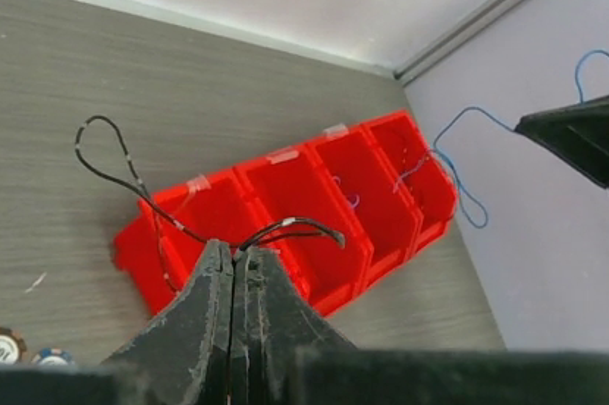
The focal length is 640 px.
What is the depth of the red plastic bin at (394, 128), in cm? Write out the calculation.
True size ≈ 17.7 cm
Edge pixels: (393, 114), (438, 236)
Size in the image = √((438 − 393)² + (236 − 114)²) = 130 px
Depth = focal length × true size ÷ size in the image = 640 × 17.7 ÷ 130 = 87.1 cm
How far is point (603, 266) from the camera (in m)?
0.86
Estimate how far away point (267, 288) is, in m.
0.11
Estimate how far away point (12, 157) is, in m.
0.57
